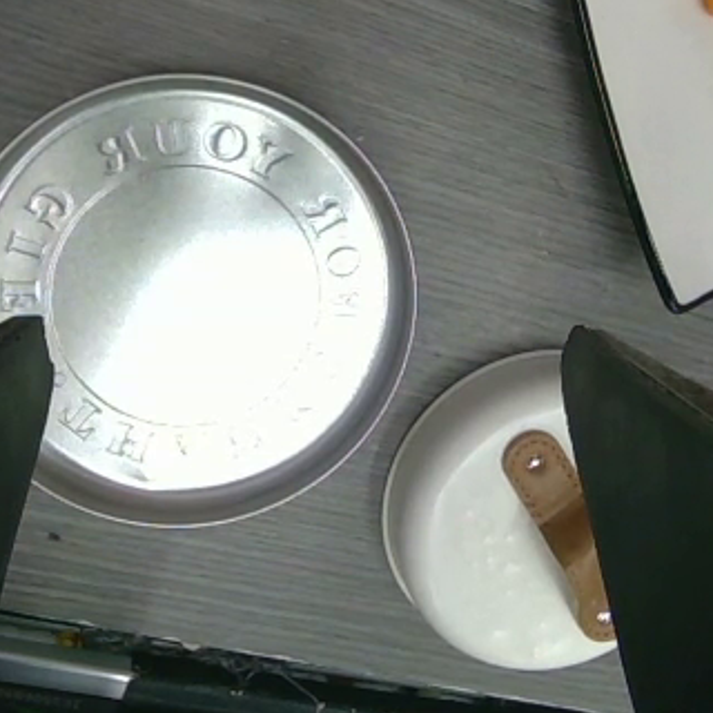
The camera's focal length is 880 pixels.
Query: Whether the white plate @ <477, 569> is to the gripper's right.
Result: yes
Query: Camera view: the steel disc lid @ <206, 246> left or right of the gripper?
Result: Left, as far as I can tell.
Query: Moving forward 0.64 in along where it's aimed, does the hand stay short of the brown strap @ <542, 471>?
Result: yes
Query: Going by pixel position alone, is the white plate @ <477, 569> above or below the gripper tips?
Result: In the image, the white plate @ <477, 569> is below the gripper tips.
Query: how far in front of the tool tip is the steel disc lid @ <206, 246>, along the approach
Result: About 85 mm, forward only.
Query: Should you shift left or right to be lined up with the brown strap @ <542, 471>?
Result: Going by the photo, right.
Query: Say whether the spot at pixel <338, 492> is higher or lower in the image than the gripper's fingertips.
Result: In the image, the spot at pixel <338, 492> appears lower than the gripper's fingertips.
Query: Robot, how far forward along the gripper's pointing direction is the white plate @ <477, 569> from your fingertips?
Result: Looks like 13 mm.
